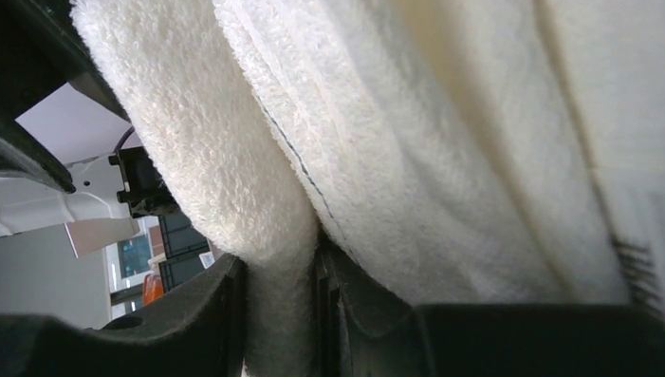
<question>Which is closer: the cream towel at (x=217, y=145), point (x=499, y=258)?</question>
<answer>Point (x=499, y=258).</answer>
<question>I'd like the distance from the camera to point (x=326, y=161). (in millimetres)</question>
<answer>100mm.</answer>
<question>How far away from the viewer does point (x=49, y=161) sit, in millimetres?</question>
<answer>108mm.</answer>
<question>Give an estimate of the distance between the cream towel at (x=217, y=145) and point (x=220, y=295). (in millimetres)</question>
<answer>38mm.</answer>
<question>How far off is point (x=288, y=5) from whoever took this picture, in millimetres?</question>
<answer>83mm.</answer>
